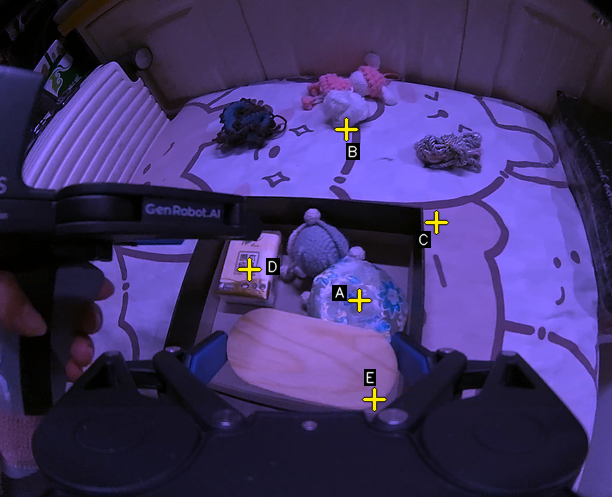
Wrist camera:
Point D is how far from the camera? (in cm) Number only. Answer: 26.9
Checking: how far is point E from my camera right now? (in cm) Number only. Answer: 10.9
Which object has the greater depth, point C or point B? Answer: point B
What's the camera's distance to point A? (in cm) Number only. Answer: 22.9
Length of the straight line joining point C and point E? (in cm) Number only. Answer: 23.8
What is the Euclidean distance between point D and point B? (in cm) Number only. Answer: 24.7
